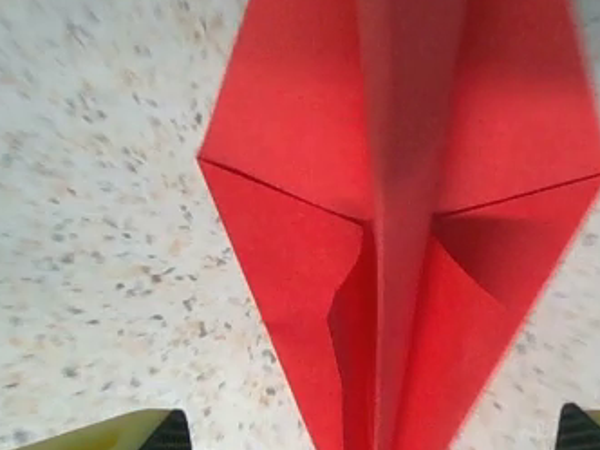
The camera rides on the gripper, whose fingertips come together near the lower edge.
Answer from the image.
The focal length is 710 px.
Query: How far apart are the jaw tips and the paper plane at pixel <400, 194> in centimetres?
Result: about 10.8 centimetres
